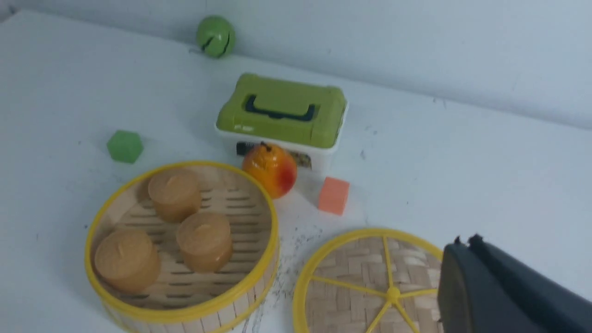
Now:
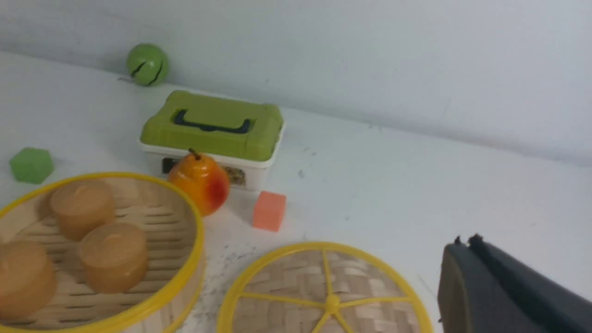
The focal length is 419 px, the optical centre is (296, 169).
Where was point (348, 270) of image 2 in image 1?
[407, 259]
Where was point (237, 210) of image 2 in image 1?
[305, 192]
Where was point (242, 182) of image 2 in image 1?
[308, 165]
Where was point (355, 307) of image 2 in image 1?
[414, 297]
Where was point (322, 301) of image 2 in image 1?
[384, 291]
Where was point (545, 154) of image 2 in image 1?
out of view
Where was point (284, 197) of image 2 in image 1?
[347, 183]
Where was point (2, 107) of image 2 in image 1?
[90, 83]
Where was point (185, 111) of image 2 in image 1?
[254, 96]
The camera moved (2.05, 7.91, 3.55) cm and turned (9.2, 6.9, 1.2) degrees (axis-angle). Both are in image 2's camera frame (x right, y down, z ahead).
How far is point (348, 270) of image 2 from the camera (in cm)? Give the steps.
Match in image 1: (407, 259)
Lens distortion: small
Without the rotation = (407, 259) rotated by (-9.2, -6.9, -1.2) degrees = (361, 327)
Disparity in y = 327 - 270 = 57 px
Pixels from centre = 327 - 169 = 158 px
Depth = (focal length · move down - pixels from centre · move ahead) / disparity = (419 · 7.91 - 158 · 3.55) / 57 = (3314.29 - 560.9) / 57 = 2753.39 / 57 = 48.3 cm
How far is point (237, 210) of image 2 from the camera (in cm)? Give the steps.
Match in image 1: (305, 192)
Lens distortion: small
Without the rotation = (305, 192) rotated by (-9.2, -6.9, -1.2) degrees = (255, 261)
Disparity in y = 261 - 210 = 51 px
Pixels from centre = 261 - 169 = 92 px
Depth = (focal length · move down - pixels from centre · move ahead) / disparity = (419 · 7.91 - 92 · 3.55) / 51 = (3314.29 - 326.6) / 51 = 2987.69 / 51 = 58.6 cm
